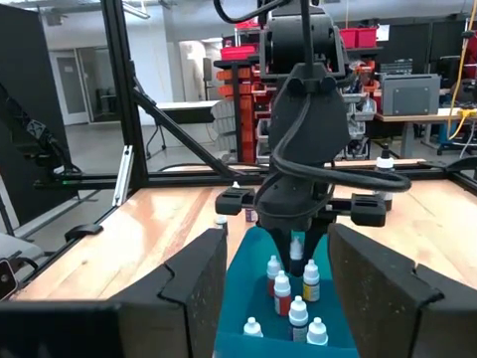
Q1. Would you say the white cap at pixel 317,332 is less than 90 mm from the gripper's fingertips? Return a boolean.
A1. false

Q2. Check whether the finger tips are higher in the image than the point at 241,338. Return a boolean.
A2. true

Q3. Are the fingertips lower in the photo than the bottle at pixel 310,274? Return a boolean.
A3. false

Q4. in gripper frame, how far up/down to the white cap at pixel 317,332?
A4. 160 mm down

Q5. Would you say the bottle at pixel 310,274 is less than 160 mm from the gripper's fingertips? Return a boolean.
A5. false

